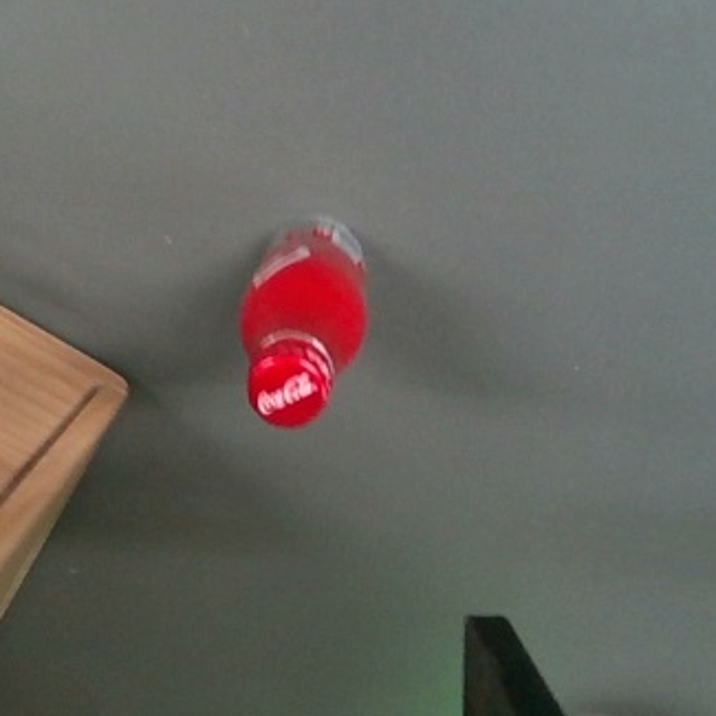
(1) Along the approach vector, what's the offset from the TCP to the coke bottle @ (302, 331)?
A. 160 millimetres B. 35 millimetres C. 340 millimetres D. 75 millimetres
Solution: A.
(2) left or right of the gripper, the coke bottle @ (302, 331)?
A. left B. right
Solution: B.
